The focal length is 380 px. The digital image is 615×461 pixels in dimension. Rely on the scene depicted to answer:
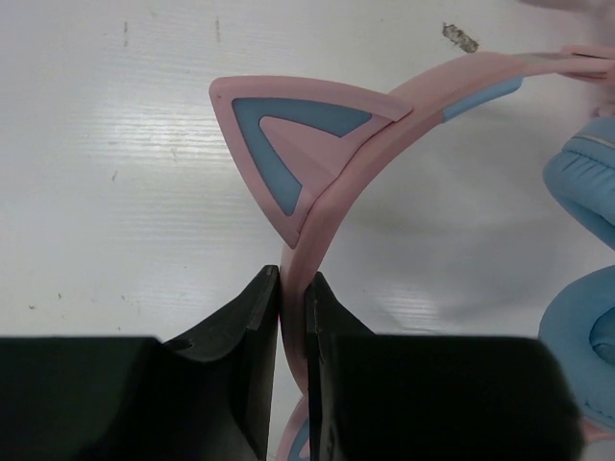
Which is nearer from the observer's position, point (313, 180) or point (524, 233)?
point (313, 180)

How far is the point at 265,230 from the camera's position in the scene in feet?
0.985

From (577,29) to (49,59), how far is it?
0.379 meters

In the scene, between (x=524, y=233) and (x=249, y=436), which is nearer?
(x=249, y=436)

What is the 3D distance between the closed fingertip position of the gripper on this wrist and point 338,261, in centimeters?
16.2

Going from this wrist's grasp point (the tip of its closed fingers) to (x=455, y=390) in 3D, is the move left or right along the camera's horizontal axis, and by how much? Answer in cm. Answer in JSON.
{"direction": "right", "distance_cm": 1.9}

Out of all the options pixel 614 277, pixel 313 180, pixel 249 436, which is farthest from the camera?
pixel 614 277

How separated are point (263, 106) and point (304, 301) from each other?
0.208 ft

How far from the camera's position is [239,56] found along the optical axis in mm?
268

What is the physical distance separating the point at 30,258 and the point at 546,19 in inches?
17.00

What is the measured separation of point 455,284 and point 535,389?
0.306 metres

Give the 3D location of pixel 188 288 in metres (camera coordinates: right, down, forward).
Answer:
(-0.097, 0.045, 0.309)

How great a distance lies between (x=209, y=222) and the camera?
0.297 metres

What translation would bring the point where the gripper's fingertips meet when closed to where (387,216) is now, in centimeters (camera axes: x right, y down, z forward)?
(7.0, -3.1, 15.2)

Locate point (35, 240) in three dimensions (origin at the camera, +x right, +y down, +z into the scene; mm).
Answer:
(-214, 5, 294)

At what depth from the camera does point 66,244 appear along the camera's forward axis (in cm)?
29.6

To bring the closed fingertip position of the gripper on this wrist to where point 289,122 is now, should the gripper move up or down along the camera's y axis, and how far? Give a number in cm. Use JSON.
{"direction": "up", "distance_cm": 4.7}

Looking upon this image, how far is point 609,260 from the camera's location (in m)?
0.318

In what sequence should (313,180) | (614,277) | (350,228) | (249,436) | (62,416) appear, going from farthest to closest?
(350,228) → (614,277) → (313,180) → (249,436) → (62,416)

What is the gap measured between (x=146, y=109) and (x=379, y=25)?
17.8cm

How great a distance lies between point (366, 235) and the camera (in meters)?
0.304

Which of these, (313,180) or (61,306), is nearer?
(313,180)

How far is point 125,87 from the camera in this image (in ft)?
0.885

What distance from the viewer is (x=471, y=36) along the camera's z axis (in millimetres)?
271

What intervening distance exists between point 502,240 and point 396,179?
0.105 m

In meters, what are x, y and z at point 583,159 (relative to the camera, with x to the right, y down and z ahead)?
(0.106, -0.029, 0.144)

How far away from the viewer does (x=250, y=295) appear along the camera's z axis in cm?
11.6
